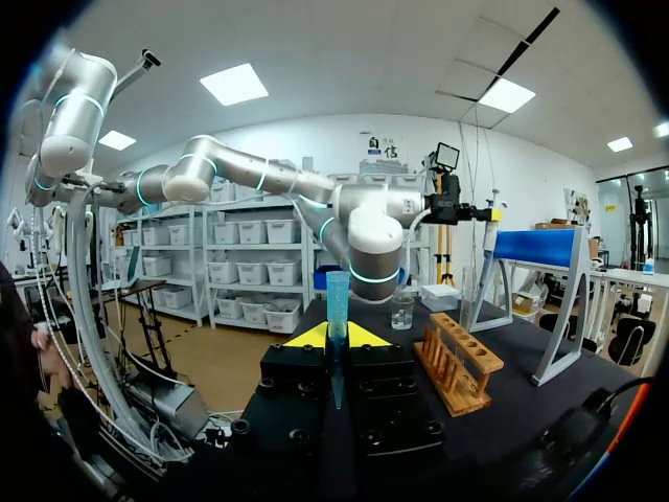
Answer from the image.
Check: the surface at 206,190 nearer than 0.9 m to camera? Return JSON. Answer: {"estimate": true}
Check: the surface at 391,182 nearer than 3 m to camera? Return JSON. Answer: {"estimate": true}
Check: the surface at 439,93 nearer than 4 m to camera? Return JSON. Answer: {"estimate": true}
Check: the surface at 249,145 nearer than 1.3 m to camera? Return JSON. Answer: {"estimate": false}
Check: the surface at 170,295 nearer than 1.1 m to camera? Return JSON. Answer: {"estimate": false}
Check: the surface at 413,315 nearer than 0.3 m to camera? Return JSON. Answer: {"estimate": false}
